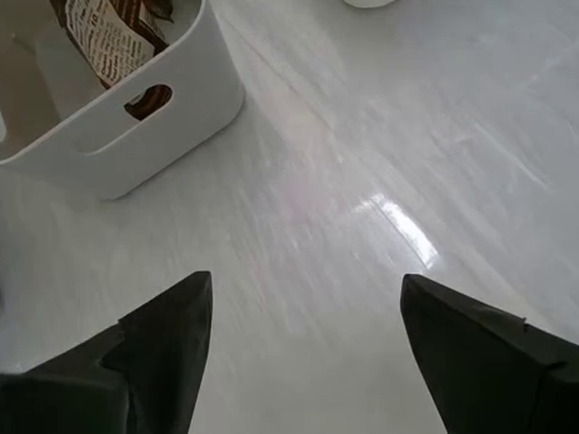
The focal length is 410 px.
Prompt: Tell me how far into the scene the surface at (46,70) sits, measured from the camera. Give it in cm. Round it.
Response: approximately 31 cm

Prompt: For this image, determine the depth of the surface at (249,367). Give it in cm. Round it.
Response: approximately 21 cm

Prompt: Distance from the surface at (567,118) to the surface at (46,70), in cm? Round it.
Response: approximately 35 cm

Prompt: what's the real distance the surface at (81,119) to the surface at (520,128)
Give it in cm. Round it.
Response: approximately 22 cm

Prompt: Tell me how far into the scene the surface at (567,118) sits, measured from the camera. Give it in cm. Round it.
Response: approximately 21 cm

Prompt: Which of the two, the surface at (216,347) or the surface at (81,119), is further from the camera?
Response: the surface at (216,347)

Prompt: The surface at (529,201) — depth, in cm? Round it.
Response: approximately 20 cm

